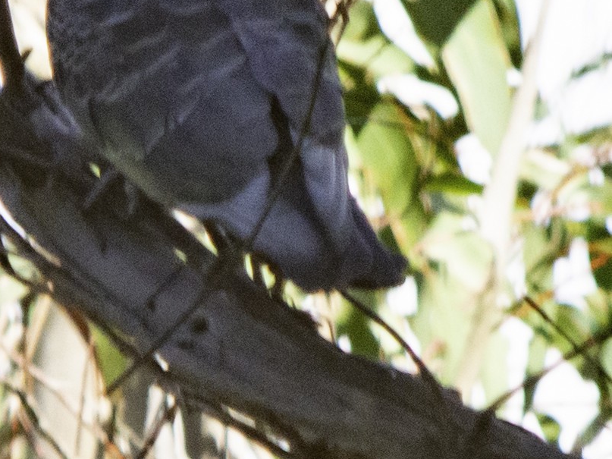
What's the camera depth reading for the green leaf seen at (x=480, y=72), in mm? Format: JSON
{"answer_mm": 1189}

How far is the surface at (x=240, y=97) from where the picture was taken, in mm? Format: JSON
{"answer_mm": 882}

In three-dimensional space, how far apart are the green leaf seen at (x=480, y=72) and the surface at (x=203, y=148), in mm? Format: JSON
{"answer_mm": 372}

